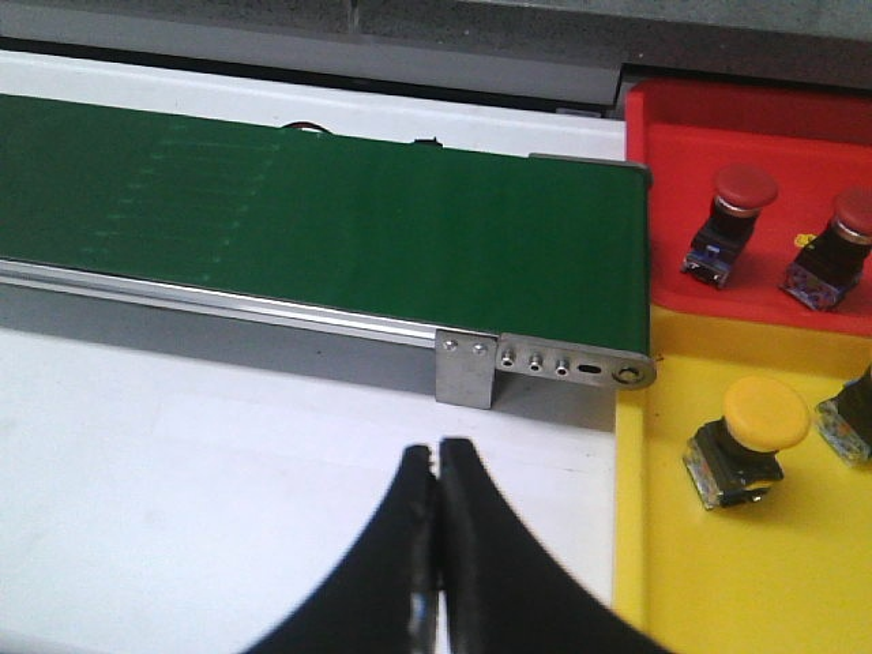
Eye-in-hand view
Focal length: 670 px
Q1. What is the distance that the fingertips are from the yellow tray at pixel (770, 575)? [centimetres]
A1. ~28.8 cm

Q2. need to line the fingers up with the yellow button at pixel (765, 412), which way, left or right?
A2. Right

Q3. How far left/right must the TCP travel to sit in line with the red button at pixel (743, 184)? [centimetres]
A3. 18.1 cm right

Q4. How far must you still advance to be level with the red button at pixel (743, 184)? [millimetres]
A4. ~309 mm

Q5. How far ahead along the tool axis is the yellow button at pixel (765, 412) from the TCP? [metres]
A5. ~0.173 m

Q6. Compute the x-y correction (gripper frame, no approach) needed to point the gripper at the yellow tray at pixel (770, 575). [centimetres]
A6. 16.2 cm right, then 16.7 cm down

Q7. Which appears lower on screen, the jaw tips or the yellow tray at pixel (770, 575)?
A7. The yellow tray at pixel (770, 575)

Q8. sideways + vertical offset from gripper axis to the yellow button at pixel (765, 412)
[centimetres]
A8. 14.6 cm right, then 7.9 cm down

